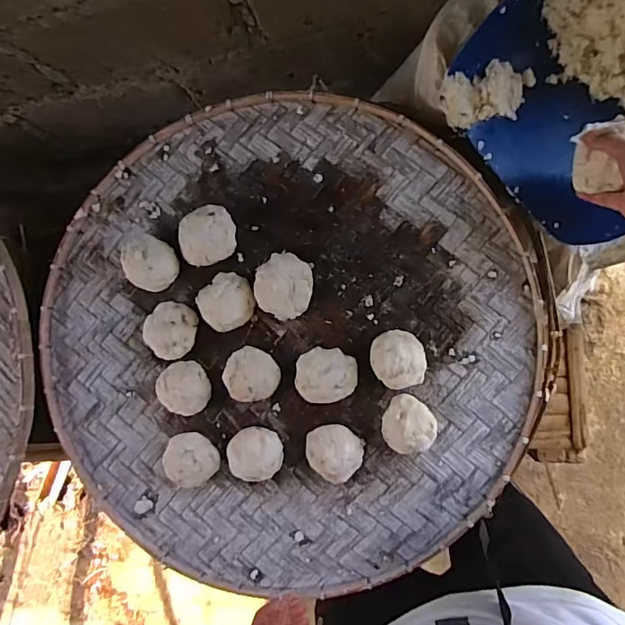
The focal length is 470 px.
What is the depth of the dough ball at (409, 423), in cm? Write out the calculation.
Opposite edges: (409, 394), (409, 455)
Real size ≈ 8.2 cm
Size in the image = 455 - 394 = 61 px
Depth = focal length · real size / size in the image = 470 · 8.2 / 61 = 63.2 cm
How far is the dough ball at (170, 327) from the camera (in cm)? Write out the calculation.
Opposite edges: (170, 301), (170, 361)
Real size ≈ 8.9 cm
Size in the image = 361 - 301 = 60 px
Depth = focal length · real size / size in the image = 470 · 8.9 / 60 = 69.7 cm
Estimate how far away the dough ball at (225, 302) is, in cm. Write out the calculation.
Opposite edges: (205, 322), (248, 282)
Real size ≈ 8.5 cm
Size in the image = √((248 - 205)² + (322 - 282)²) = 59 px
Depth = focal length · real size / size in the image = 470 · 8.5 / 59 = 67.7 cm
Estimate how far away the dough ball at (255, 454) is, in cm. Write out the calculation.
Opposite edges: (226, 454), (284, 454)
Real size ≈ 8.3 cm
Size in the image = 284 - 226 = 58 px
Depth = focal length · real size / size in the image = 470 · 8.3 / 58 = 67.3 cm
